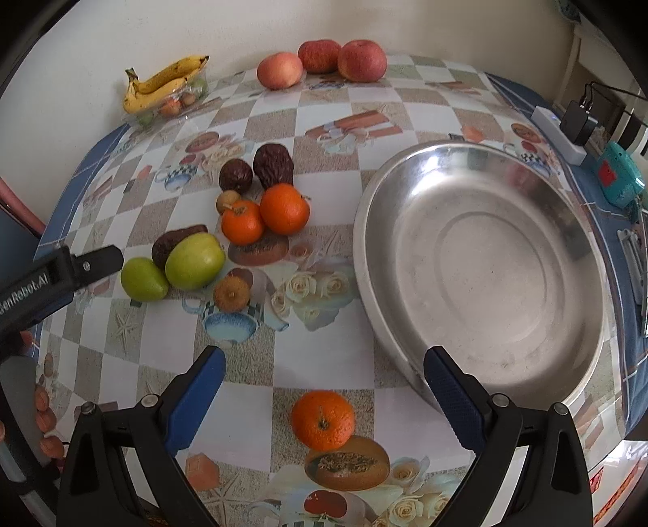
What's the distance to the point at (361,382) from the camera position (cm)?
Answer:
14.6 centimeters.
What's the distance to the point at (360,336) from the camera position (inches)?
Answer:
6.2 inches.
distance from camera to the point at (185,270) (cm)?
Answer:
15.9 centimeters.
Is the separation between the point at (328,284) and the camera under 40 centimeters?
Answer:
Yes.
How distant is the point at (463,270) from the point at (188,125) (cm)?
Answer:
42.1 centimeters.
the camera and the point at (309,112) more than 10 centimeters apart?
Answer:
Yes.
